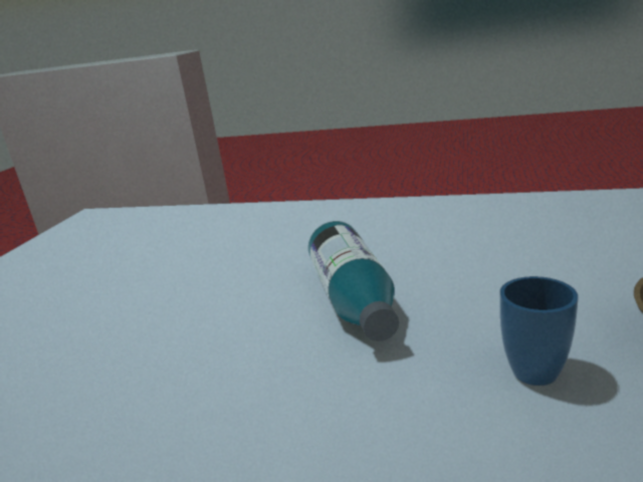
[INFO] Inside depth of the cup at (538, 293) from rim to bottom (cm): 6.2
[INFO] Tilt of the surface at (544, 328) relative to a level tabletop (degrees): 89
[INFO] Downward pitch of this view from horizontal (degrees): 23
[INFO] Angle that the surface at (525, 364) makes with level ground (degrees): 78
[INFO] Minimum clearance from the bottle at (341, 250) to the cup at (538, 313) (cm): 8.0
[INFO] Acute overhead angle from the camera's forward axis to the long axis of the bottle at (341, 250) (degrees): 9
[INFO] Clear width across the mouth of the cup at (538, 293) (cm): 4.5
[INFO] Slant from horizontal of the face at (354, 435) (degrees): 0
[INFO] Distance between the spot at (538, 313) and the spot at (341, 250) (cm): 20.2
